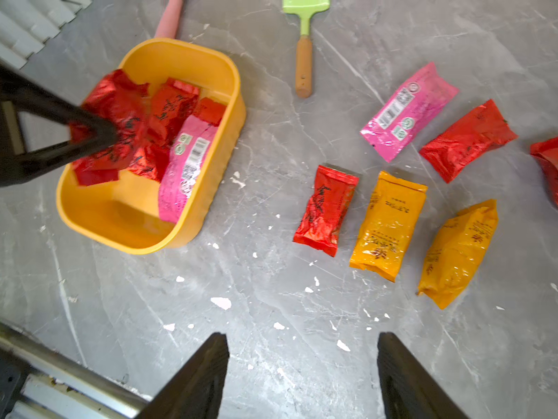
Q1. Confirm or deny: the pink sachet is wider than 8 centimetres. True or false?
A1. false

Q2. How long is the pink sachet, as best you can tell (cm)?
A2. It's 12.7 centimetres long.

